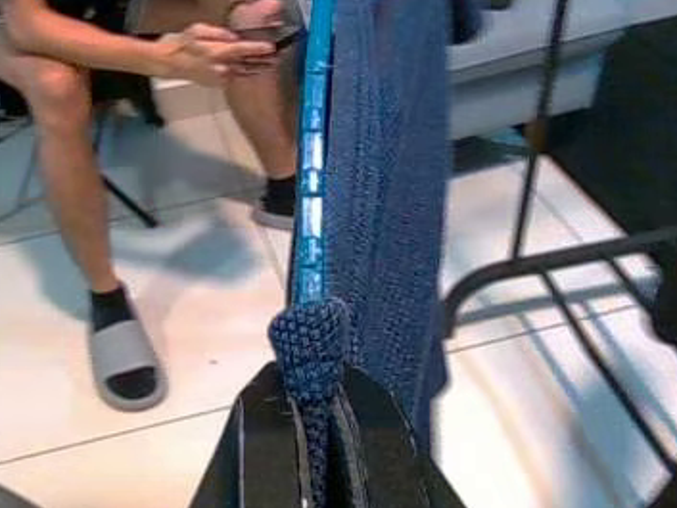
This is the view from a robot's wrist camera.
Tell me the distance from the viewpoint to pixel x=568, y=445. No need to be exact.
1040 mm.
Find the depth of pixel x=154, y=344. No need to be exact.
1107 mm.
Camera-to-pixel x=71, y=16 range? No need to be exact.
1011 mm.
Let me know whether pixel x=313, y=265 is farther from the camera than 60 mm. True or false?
True.
